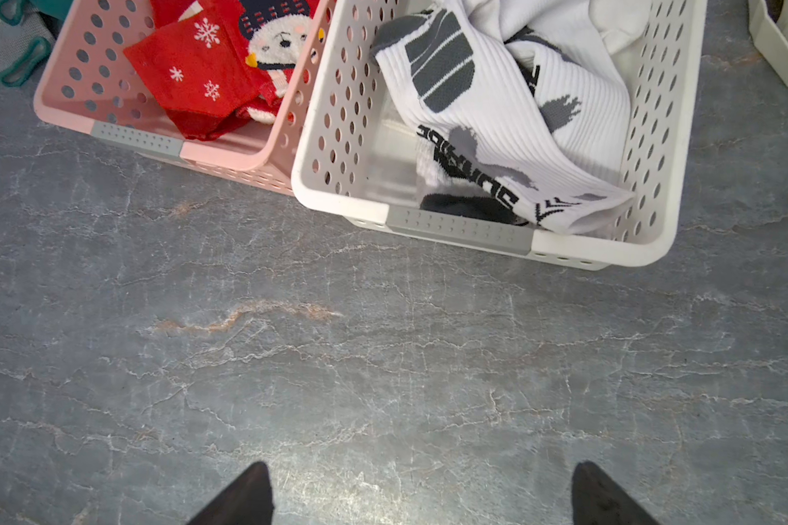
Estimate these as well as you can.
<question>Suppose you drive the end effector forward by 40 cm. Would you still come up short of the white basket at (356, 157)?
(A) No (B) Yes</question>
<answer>(A)</answer>
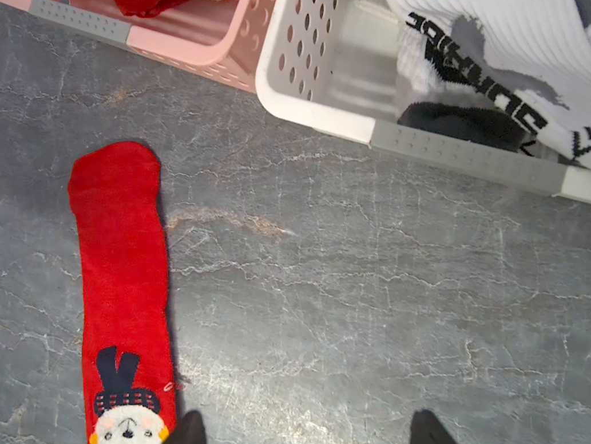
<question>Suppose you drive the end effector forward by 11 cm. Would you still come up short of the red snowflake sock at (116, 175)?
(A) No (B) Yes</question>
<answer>(B)</answer>
